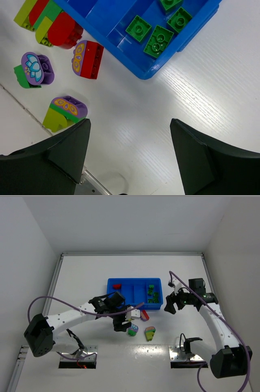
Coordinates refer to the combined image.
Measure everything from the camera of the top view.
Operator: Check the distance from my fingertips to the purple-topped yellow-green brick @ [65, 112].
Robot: Looks like 18.7cm.
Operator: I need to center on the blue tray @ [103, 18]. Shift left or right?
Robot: It's left for the blue tray @ [103, 18].
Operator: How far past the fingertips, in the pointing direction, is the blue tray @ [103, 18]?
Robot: Approx. 22.1cm.
